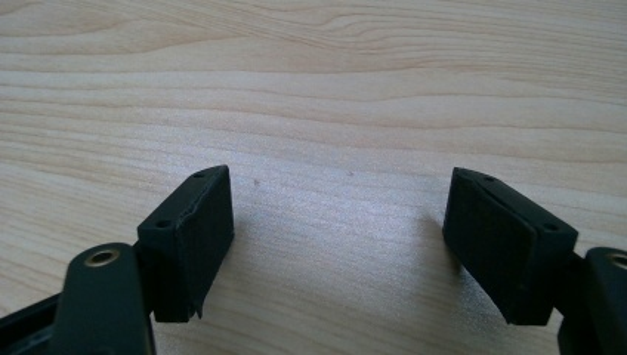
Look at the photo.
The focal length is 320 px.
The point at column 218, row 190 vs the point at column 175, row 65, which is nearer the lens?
the point at column 218, row 190
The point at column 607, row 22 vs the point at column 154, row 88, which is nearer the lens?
the point at column 154, row 88
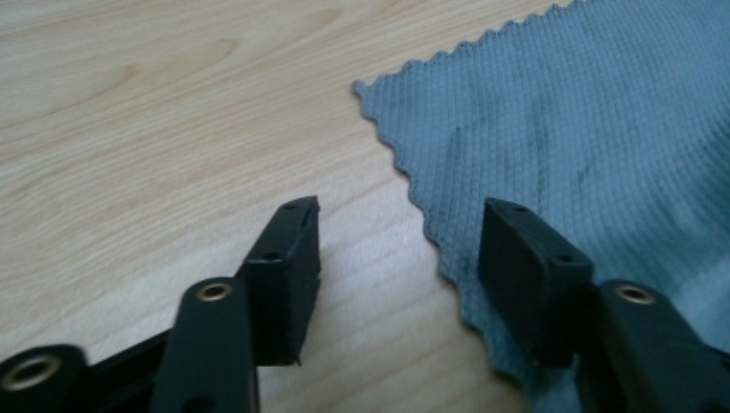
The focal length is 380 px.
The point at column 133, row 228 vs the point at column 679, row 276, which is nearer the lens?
the point at column 679, row 276
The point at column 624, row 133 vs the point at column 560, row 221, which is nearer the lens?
the point at column 560, row 221
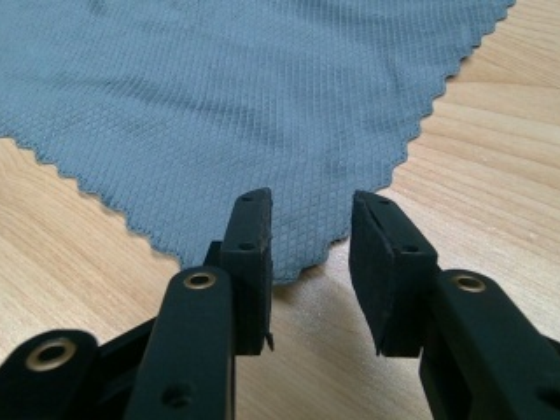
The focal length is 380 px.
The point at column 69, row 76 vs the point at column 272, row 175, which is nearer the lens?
the point at column 272, row 175
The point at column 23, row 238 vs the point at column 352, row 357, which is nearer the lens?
the point at column 352, row 357
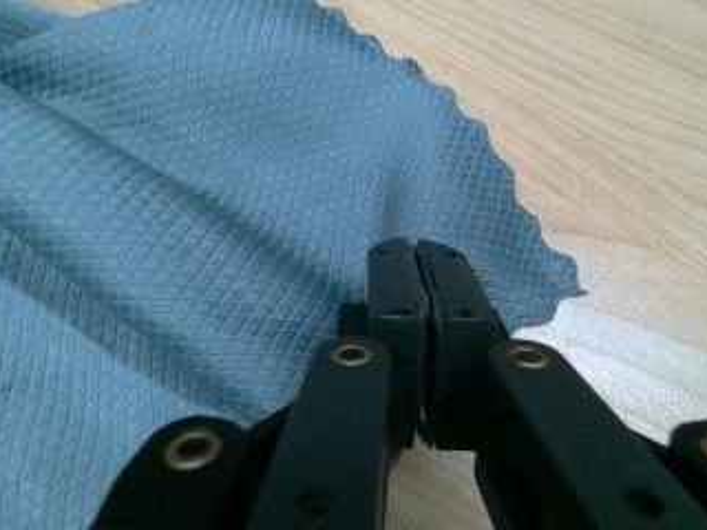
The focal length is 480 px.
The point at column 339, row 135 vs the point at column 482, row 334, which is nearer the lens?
the point at column 482, row 334
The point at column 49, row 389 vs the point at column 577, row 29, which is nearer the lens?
the point at column 49, row 389
